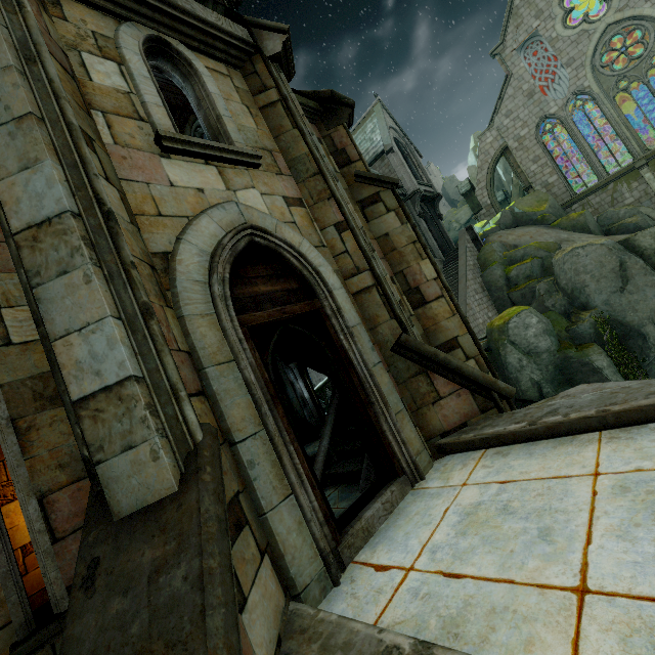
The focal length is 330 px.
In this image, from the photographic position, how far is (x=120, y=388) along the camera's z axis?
7.58 feet

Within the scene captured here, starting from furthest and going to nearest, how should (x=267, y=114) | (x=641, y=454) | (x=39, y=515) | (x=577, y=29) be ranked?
(x=577, y=29), (x=267, y=114), (x=39, y=515), (x=641, y=454)

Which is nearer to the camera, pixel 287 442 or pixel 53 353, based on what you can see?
pixel 53 353

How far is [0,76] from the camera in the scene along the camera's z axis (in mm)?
2678

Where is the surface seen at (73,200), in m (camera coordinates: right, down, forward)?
(-2.01, -1.00, 2.58)

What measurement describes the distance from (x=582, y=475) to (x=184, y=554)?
331cm

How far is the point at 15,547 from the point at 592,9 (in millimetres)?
47293

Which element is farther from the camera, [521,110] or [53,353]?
[521,110]

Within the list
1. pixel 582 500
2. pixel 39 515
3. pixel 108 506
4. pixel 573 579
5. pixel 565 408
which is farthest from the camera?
pixel 565 408

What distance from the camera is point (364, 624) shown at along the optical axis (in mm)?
2148

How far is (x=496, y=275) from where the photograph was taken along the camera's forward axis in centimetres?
2169

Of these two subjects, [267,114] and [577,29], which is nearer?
[267,114]

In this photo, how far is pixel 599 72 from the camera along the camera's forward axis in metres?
23.9

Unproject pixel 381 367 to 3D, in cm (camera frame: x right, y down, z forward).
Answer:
(79, 59, 479)

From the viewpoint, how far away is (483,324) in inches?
760

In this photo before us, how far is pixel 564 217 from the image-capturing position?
2367cm

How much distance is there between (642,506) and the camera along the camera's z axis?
234cm

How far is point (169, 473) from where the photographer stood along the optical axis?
87.6 inches

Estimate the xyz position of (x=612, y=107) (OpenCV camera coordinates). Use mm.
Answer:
(20656, -15909, 23734)

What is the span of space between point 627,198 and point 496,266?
12331mm

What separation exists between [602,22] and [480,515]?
117ft

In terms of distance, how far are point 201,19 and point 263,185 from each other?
2.80 m

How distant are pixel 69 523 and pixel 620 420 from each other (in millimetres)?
5829
